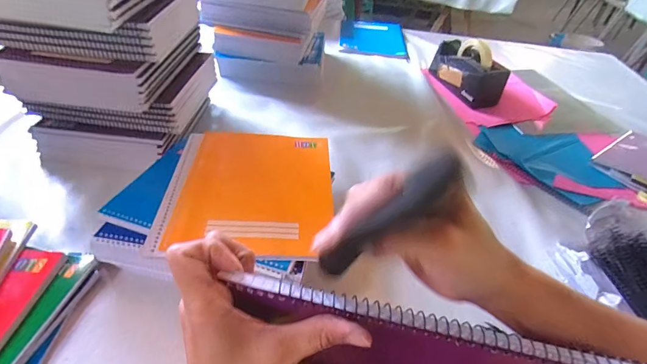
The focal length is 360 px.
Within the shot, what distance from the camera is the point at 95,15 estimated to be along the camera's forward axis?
436 mm

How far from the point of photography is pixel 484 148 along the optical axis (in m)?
0.719

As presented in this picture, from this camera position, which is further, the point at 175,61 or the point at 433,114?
the point at 433,114

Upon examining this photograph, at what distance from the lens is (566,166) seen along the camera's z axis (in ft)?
2.272

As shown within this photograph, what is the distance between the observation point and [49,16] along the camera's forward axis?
448mm

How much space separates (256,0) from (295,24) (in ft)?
0.294

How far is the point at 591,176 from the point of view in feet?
2.241

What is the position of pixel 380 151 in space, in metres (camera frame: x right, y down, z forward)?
(0.107, -0.057, 0.682)

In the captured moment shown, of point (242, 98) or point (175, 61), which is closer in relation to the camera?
point (175, 61)

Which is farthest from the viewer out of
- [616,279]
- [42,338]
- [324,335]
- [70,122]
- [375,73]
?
[375,73]

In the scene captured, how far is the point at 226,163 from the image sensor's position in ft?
1.745

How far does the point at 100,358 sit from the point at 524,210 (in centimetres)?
61.0

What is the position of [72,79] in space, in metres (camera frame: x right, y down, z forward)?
(-0.332, -0.136, 0.481)

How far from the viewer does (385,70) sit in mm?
940

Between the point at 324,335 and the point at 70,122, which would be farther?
the point at 70,122

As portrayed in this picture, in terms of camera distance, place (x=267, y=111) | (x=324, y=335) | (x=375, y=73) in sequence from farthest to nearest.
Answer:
1. (x=375, y=73)
2. (x=267, y=111)
3. (x=324, y=335)

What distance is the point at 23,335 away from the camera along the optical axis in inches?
14.61

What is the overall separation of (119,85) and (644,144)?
99.8 cm

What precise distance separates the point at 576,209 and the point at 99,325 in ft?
2.297

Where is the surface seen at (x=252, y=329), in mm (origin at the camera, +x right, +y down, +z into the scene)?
(-40, 83, 206)

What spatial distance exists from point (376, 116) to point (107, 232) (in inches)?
22.45

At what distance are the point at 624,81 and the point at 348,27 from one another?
2.605 ft

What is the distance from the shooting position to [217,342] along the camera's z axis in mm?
201
